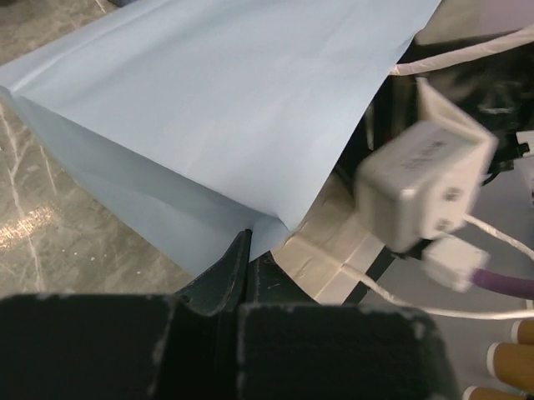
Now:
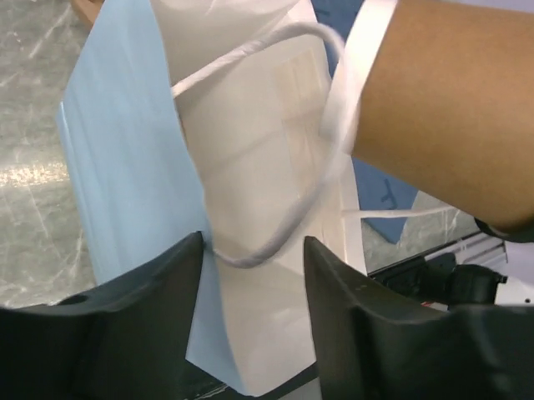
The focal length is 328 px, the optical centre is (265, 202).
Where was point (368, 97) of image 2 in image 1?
out of view
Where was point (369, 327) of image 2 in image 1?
on the gripper
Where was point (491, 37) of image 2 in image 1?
out of view
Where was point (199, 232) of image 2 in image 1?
on the gripper
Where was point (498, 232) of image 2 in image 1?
moved
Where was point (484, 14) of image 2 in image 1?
out of view
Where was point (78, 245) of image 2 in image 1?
[32, 251]
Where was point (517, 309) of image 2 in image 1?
on the gripper
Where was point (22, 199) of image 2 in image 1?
out of view
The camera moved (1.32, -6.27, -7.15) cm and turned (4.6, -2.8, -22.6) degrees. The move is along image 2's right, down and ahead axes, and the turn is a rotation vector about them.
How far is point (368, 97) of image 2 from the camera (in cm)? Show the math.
Same point in image 1: out of view, so can't triangulate
Depth ≈ 11.8 cm
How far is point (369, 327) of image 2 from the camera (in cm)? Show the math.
Same point in image 1: it moves with the camera, so can't triangulate
Depth ≈ 5.2 cm
